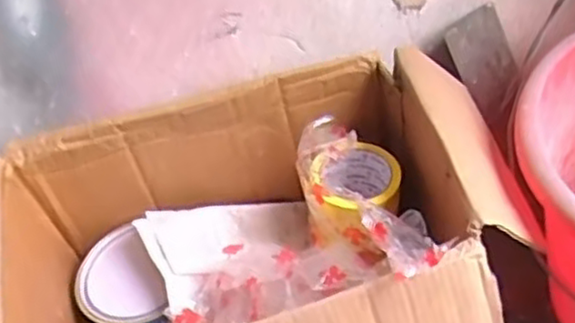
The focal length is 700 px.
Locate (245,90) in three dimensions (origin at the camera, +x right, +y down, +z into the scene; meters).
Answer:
(-0.042, -0.075, 0.751)

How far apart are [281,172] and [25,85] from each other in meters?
0.284

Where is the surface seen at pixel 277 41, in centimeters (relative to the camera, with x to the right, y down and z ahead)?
(-1.0, -13.5, 79.4)

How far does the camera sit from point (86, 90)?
778 mm

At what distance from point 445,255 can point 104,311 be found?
37.8cm

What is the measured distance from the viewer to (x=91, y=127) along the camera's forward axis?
74.8 centimetres

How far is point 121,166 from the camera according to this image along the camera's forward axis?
0.791m

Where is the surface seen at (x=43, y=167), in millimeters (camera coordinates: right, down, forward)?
(-240, 5, 763)

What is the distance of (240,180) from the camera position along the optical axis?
851mm

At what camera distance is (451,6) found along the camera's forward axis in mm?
819

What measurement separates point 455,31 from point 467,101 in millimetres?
107

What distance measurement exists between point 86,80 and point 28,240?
0.571ft

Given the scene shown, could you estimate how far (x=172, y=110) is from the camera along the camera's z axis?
0.753m

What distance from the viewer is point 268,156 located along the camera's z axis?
83.1cm

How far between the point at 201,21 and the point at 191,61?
0.049 meters

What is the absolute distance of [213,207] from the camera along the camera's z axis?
830 mm

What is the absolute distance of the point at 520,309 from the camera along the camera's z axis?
2.882 ft

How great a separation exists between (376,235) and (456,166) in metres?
0.107
